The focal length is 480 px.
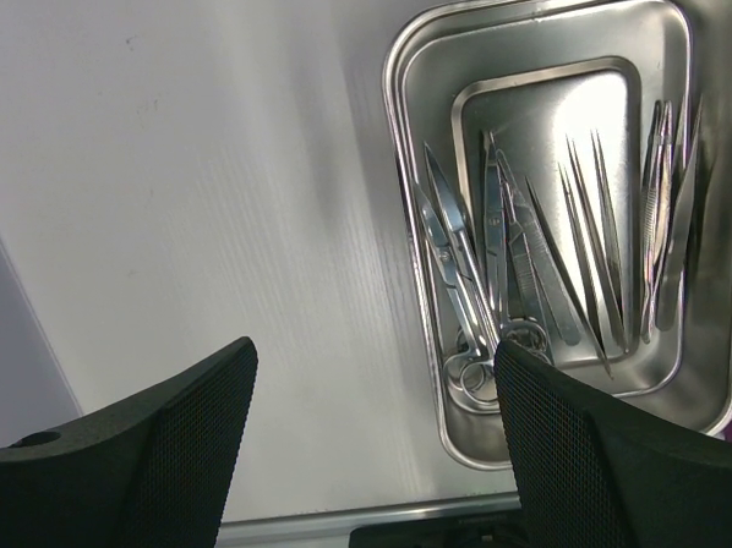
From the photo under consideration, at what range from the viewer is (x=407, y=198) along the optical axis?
9.34 inches

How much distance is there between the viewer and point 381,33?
240mm

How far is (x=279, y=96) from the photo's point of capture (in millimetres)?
254

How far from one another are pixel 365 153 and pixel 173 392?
0.613 ft

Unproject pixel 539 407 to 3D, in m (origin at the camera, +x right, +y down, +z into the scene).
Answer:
(0.039, 0.030, 0.106)

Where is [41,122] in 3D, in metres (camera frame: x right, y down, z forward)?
(-0.180, -0.084, 0.268)

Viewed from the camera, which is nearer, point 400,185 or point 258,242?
point 400,185

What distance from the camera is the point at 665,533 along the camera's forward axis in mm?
60

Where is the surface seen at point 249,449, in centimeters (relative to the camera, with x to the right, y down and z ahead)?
(-8.1, 12.2, 33.0)

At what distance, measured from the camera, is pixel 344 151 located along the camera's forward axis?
0.260 metres

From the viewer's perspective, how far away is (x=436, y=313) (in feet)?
0.928

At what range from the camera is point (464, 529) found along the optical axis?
32.8cm

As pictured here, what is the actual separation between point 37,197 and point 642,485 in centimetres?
32.5

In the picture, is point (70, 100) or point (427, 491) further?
point (427, 491)

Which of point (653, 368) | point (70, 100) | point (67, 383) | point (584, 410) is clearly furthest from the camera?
point (67, 383)

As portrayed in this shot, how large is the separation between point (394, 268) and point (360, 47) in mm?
119

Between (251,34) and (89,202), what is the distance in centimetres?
13.5

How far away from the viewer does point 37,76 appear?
0.852ft

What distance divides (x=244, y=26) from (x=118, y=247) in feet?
0.482

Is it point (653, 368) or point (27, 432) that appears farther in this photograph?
point (27, 432)

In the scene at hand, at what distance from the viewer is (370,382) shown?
1.003 ft

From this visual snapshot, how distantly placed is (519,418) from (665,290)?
201mm

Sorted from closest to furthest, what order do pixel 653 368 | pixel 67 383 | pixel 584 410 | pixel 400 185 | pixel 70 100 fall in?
pixel 584 410 < pixel 400 185 < pixel 70 100 < pixel 653 368 < pixel 67 383
